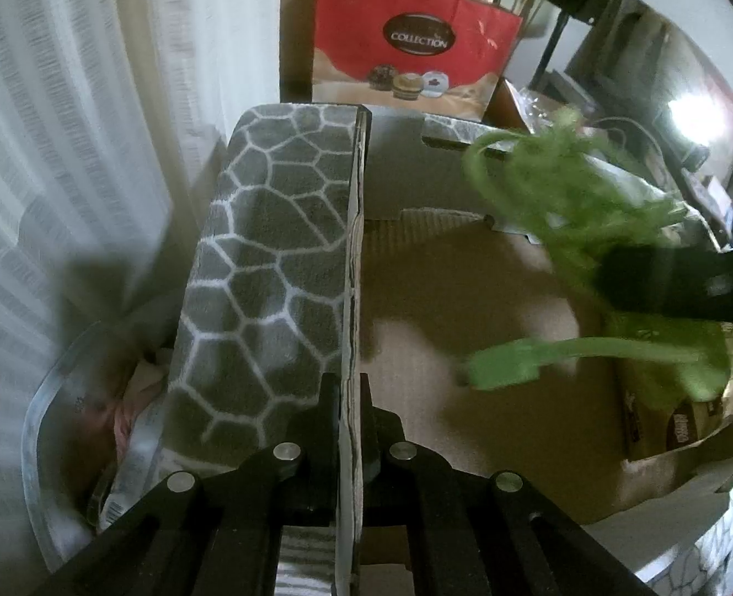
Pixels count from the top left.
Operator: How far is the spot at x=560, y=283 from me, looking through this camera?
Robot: The camera is separated from the spot at x=560, y=283 by 16.6 centimeters.
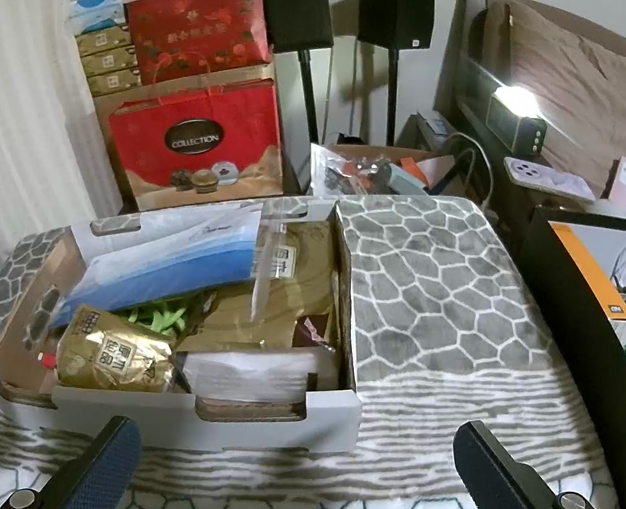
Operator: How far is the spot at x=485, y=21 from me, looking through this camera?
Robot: The camera is separated from the spot at x=485, y=21 by 86.6 centimeters.
